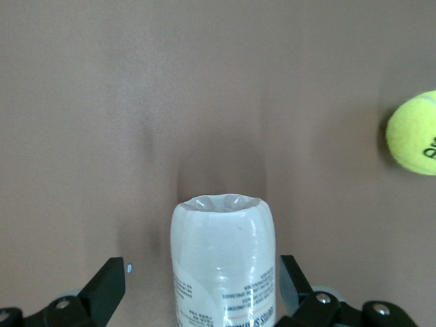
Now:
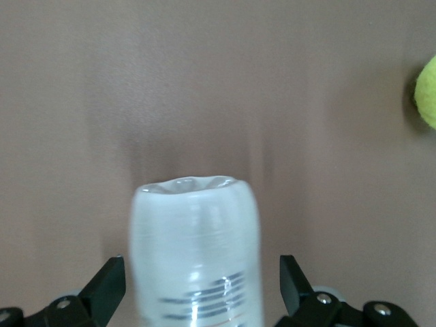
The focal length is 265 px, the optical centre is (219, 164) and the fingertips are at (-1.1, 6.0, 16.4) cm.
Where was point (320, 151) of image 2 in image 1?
[306, 178]
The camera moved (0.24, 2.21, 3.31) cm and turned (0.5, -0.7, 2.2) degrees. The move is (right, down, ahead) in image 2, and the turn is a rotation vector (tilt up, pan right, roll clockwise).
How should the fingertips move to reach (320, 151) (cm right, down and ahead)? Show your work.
Match in image 1: (306, 178)
Lens distortion: small
Corrected for the turn = (306, 178) rotated by (-0.5, 0.7, -2.2) degrees = (310, 177)
Shift in y = 177 - 151 = 26 px
Pixels from centre = 177 - 164 = 13 px
Depth = (focal length × move down - pixels from centre × move ahead) / shift = (265 × 2.21 - 13 × 3.31) / 26 = (585.65 - 43.03) / 26 = 542.62 / 26 = 20.9 cm
Right of the camera = (x - centre x) × depth / focal length = (320 - 219) × 20.9 / 265 = 8.0 cm
Down from the camera = (y - centre y) × depth / focal length = (151 - 164) × 20.9 / 265 = -1.0 cm
From the fingertips = (right, down, depth) - fingertips = (8.0, -1.0, 20.9) - (-1.1, 6.0, 16.4) = (9.1, -7.0, 4.5) cm
Would the fingertips close on that exact spot? no
